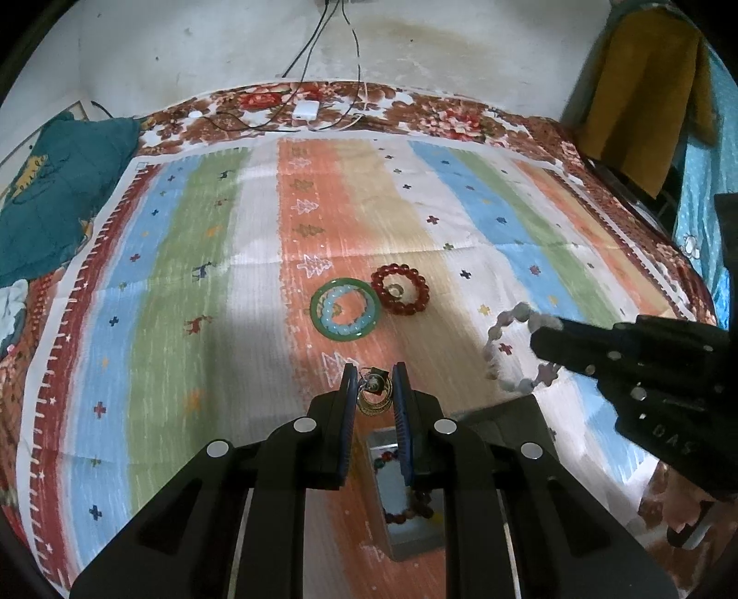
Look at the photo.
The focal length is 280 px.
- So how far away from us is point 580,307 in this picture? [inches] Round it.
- It's about 15 inches away.
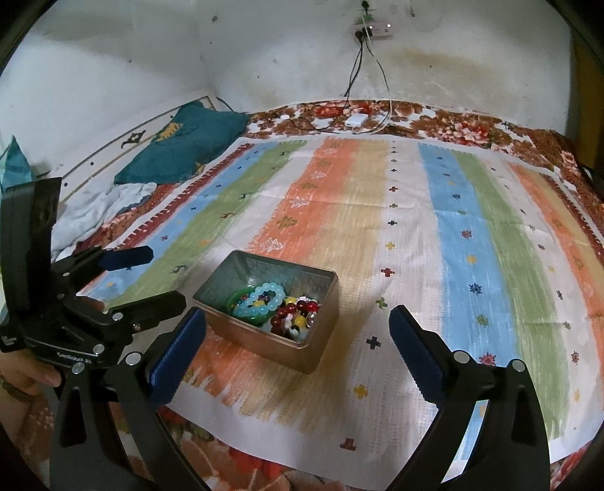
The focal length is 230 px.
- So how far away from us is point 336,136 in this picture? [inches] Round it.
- It's about 30 inches away.
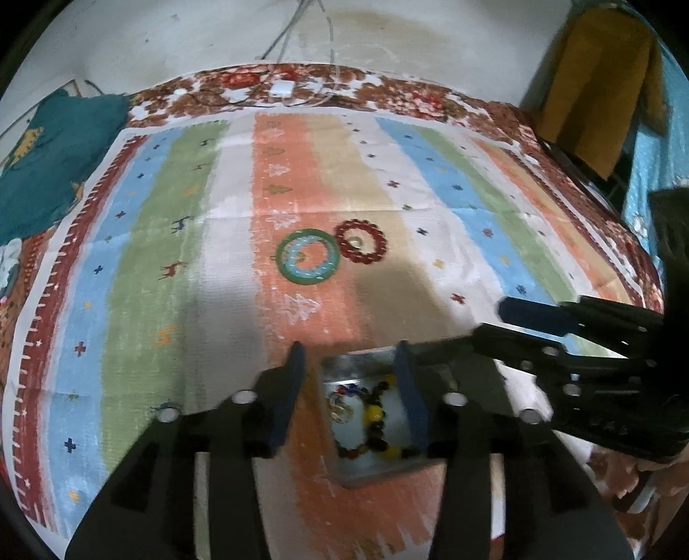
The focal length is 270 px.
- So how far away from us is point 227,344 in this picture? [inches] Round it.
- It's about 9 inches away.
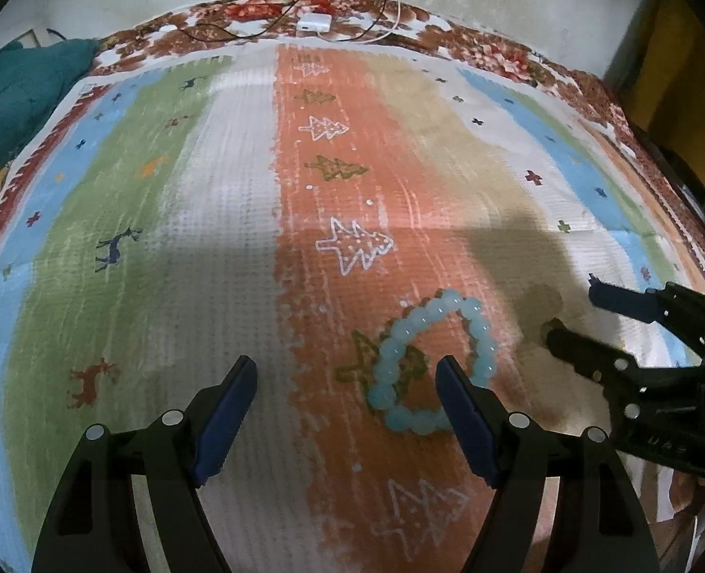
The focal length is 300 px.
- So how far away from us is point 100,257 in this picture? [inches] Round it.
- It's about 5 inches away.
